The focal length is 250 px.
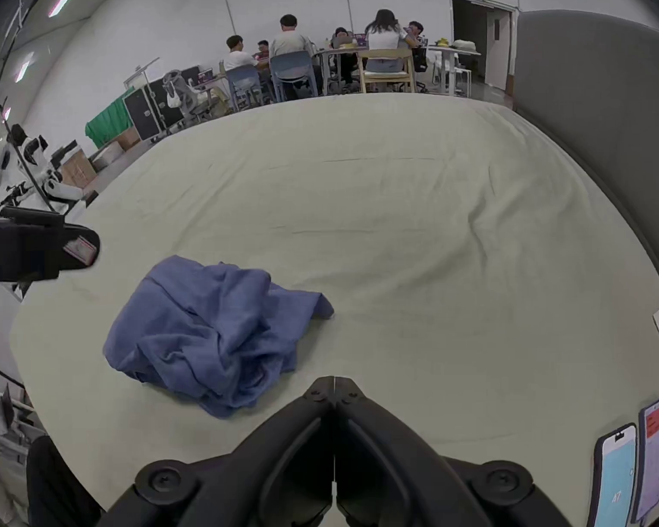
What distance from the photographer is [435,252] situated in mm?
292

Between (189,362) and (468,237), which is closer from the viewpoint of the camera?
(189,362)

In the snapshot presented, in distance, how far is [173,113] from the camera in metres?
4.00

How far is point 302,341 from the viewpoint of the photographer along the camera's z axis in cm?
23.9

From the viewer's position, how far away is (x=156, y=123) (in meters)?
3.68

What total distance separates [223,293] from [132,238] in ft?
1.43

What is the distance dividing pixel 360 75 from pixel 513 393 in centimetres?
293.0

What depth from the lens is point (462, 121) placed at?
619mm

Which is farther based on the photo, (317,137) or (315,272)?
(317,137)

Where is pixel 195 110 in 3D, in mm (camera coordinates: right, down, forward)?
(-2065, -2394, 2973)

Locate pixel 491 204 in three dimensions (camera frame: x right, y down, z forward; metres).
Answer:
(0.266, -0.102, 0.342)

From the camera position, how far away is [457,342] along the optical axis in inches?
8.38

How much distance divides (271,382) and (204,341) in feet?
0.23

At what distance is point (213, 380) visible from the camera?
172mm

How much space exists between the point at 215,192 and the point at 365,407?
1.725ft

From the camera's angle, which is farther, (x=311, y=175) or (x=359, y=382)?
(x=311, y=175)

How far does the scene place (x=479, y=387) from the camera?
17.9 cm

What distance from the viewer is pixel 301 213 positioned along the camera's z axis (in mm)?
382

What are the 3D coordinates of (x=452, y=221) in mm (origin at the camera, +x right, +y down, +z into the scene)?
(178, -62, 325)

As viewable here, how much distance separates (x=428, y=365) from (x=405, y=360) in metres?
0.02

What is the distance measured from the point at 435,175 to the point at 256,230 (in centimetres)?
33.0

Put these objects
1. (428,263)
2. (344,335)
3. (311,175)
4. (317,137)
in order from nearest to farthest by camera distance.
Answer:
1. (344,335)
2. (428,263)
3. (311,175)
4. (317,137)

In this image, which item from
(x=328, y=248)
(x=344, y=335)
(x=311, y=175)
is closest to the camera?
(x=344, y=335)
